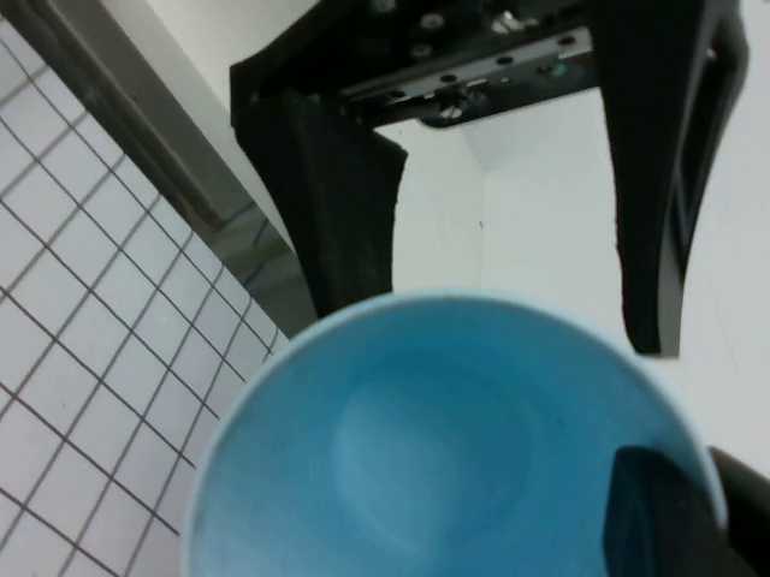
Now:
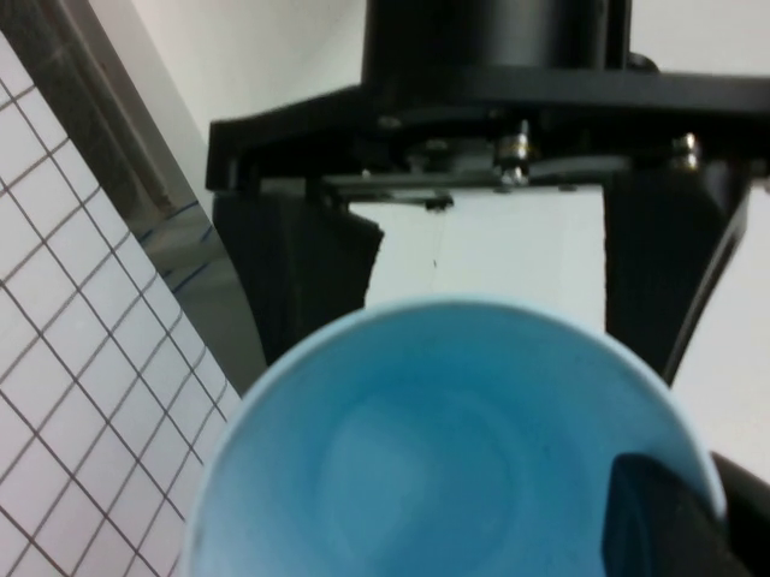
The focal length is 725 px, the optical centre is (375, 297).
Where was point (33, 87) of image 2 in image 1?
[86, 113]
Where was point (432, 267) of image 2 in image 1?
[478, 230]
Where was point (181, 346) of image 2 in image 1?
[255, 329]
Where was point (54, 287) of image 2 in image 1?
[136, 288]
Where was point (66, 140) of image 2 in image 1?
[123, 156]
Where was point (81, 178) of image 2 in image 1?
[142, 188]
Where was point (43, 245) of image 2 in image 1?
[120, 252]
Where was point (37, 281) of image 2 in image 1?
[121, 285]
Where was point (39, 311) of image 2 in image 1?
[127, 311]
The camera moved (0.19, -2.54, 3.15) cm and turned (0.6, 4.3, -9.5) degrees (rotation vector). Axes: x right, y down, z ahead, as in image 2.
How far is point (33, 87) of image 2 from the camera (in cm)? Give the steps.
In image 1: (86, 113)
Lens distortion: small
With the camera's turn undone = (86, 113) rotated by (-0.6, -4.3, 9.5) degrees = (57, 64)
Shift in x = 57 - 33 = 24 px
Pixels from centre = 57 - 375 = -318 px
Depth = (focal length · move right - pixels from centre · move ahead) / shift = (725 · 0.19 - (-318) · 3.15) / 24 = (137.75 - (-1001.7)) / 24 = 1139.45 / 24 = 47.5 cm
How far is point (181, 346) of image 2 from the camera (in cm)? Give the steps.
In image 1: (255, 329)
Lens distortion: small
With the camera's turn undone = (255, 329) rotated by (-0.6, -4.3, 9.5) degrees = (194, 312)
Shift in y = 312 - 346 = -34 px
Pixels from centre = 312 - 297 = 15 px
Depth = (focal length · move down - pixels from centre · move ahead) / shift = (725 · (-2.54) - 15 · 3.15) / (-34) = (-1841.5 - 47.25) / (-34) = -1888.75 / (-34) = 55.6 cm
